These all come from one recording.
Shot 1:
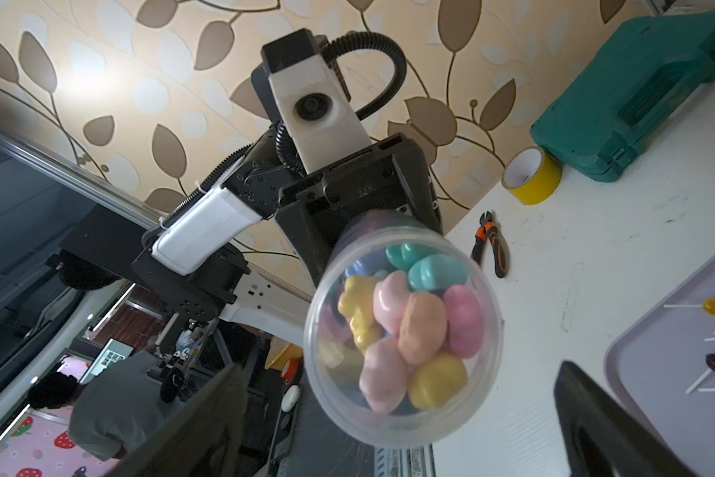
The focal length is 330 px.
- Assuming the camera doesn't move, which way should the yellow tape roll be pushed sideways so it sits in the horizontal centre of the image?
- left
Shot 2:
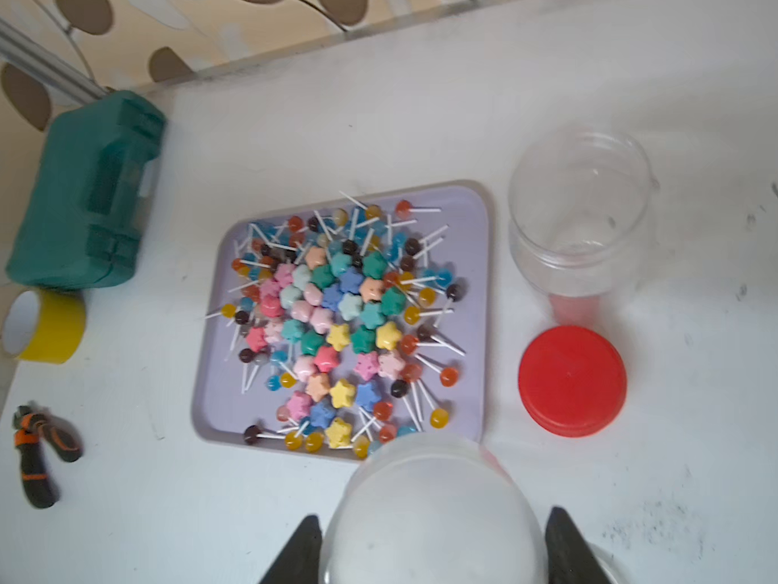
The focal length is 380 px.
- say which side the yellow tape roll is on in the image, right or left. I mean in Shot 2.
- left
